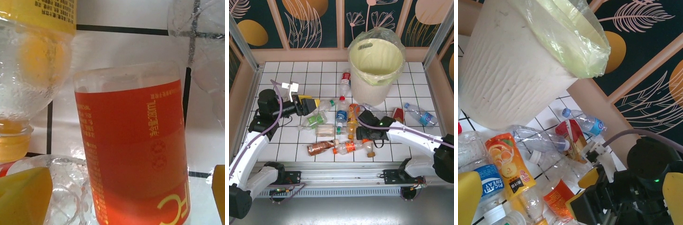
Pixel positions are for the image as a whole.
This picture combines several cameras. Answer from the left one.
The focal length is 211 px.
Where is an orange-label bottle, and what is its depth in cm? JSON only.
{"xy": [132, 139], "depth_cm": 9.3}
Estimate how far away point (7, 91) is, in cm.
10.9
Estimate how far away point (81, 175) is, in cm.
16.3
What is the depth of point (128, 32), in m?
0.147
